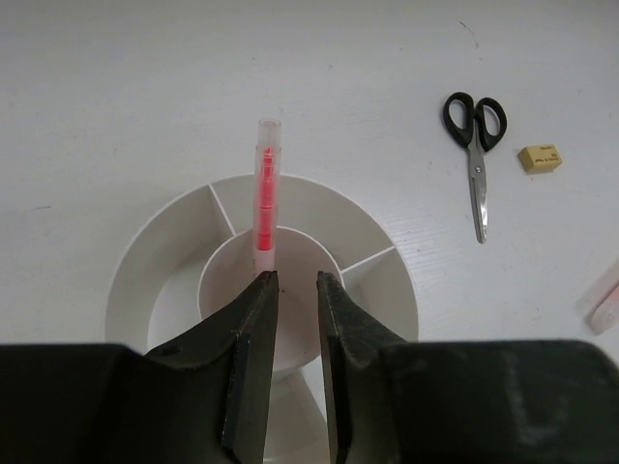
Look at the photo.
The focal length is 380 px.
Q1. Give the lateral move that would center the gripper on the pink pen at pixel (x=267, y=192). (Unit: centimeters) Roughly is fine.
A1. left by 1 centimeter

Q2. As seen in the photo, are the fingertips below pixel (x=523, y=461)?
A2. no

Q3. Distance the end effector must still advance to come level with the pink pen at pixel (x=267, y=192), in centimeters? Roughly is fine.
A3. 2 centimeters

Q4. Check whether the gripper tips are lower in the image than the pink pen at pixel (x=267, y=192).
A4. yes

